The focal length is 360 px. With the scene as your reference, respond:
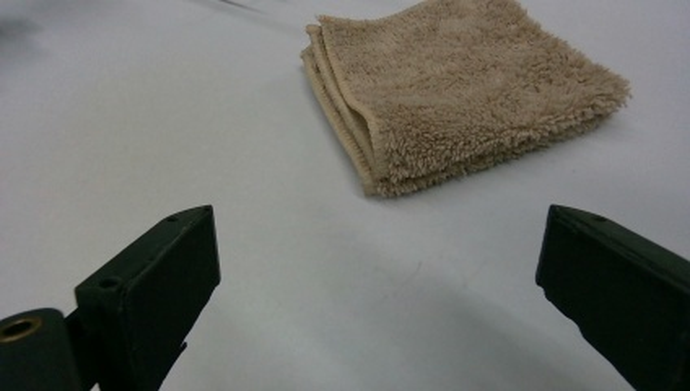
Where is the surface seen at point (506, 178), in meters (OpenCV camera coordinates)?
(0.073, -0.008, 0.159)

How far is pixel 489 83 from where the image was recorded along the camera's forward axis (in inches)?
6.69

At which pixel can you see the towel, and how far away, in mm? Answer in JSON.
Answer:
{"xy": [456, 90], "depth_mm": 171}

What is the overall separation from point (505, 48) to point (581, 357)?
0.512 ft

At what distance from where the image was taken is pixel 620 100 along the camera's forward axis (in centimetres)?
15.6

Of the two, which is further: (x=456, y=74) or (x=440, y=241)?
(x=456, y=74)

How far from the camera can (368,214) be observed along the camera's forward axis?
0.522 ft

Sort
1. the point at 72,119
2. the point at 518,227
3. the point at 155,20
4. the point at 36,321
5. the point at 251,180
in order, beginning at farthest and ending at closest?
1. the point at 155,20
2. the point at 72,119
3. the point at 251,180
4. the point at 518,227
5. the point at 36,321

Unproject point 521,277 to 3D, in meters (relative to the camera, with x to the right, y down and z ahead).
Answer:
(0.067, 0.031, 0.132)

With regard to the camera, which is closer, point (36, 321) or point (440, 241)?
point (36, 321)

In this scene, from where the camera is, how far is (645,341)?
0.064 metres

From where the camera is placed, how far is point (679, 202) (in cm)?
13.9

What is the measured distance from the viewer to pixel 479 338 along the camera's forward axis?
4.82 inches

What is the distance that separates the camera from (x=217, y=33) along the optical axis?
27.9 centimetres

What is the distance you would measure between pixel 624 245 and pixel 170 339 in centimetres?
9.3

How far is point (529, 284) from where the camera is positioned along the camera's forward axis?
13.0 cm

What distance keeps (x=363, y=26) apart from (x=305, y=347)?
186mm

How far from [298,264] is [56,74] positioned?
0.916 ft
